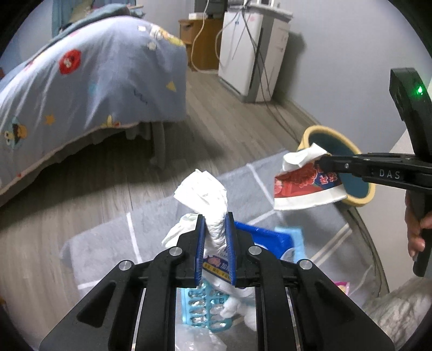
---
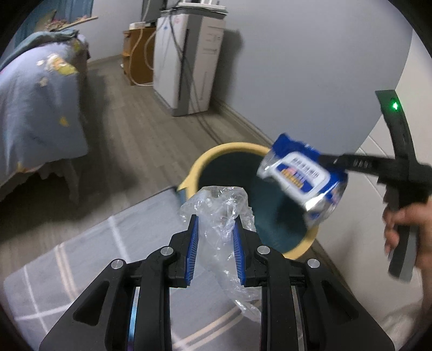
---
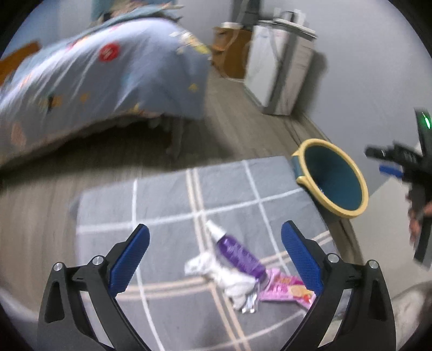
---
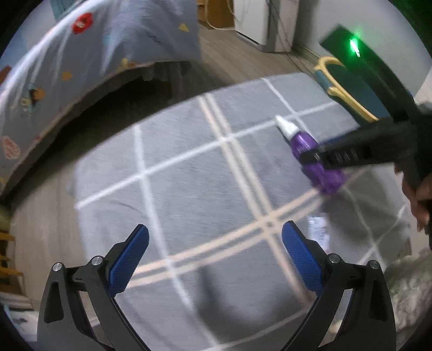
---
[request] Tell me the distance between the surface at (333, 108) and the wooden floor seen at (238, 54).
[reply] Roughly 757 mm.
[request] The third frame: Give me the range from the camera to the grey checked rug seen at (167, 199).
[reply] I'd say 309 mm.
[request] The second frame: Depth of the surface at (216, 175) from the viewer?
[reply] Its depth is about 359 mm.
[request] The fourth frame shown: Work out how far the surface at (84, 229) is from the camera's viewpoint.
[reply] Maybe 179 mm.
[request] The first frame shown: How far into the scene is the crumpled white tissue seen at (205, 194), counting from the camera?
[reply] Close to 131 mm.
